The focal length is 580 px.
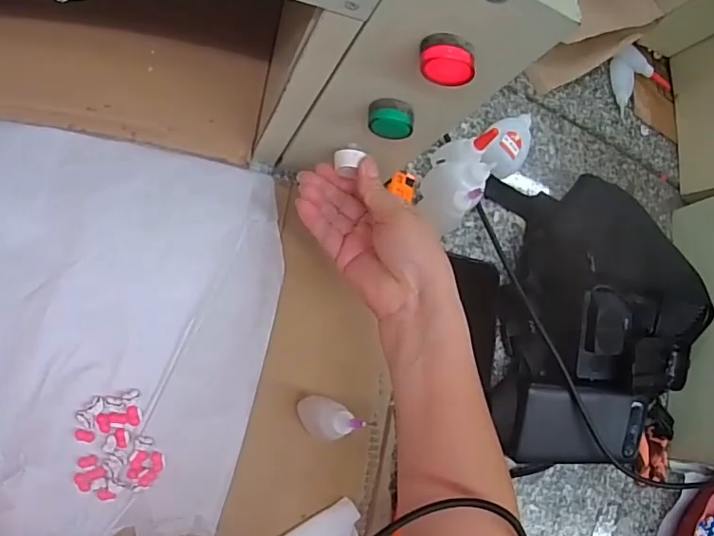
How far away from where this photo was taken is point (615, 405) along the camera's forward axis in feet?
1.647

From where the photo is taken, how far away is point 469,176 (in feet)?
1.520

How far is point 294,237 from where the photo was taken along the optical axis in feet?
1.504

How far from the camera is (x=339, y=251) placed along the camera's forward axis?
16.35 inches

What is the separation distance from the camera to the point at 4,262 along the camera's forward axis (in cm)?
37.1

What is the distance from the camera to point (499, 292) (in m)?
0.525

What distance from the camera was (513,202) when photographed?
0.565 metres

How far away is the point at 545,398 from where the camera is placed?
1.595 ft
